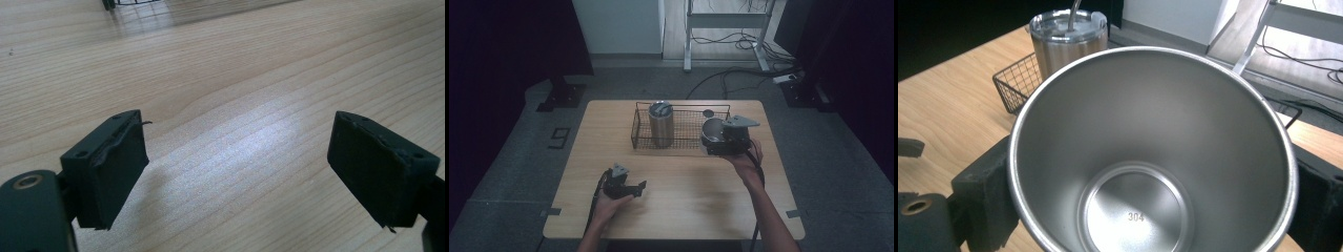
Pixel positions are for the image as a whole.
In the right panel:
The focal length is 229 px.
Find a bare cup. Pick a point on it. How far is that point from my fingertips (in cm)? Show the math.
Where the fingertips would meet: pixel (1138, 139), depth ≈ 11.2 cm
Bare cup: pixel (1150, 158), depth ≈ 11.4 cm
Forward = object depth - fingertip depth = 11.4 - 11.2 = 0.2 cm
Right of the fingertips ≈ 0.6 cm
Down from the fingertips ≈ 1.0 cm
Straight-line distance = √(forward² + right² + down²) = √(0.2² + 0.6² + 1.0²) = 1.2 cm
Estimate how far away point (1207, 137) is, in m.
0.09
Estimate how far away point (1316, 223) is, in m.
0.06
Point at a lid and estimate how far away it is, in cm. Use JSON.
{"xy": [1084, 28], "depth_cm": 25.6}
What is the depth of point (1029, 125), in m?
0.07
